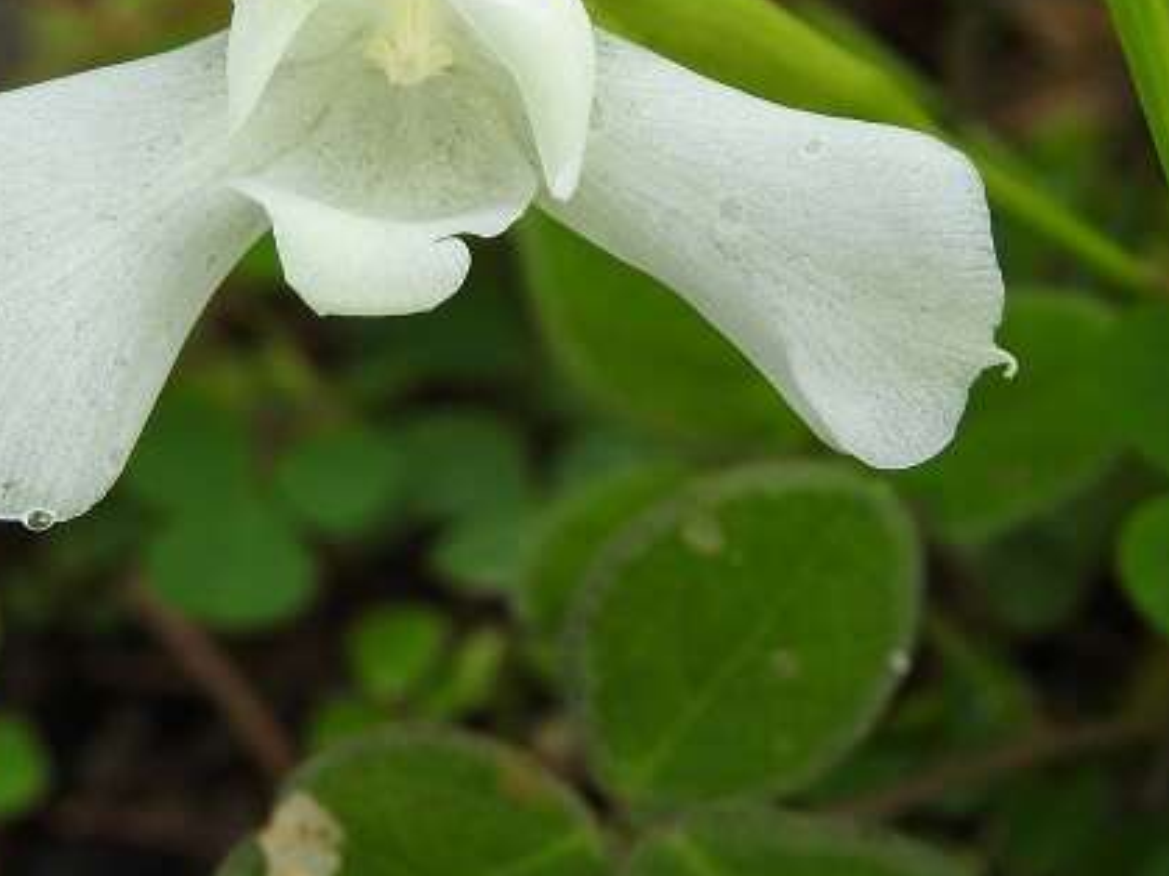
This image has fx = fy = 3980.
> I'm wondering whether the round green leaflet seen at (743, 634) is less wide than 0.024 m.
yes
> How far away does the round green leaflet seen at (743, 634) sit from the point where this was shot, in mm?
169 mm
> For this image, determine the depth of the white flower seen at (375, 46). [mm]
147 mm
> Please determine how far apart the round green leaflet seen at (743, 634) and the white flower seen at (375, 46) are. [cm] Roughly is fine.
4 cm
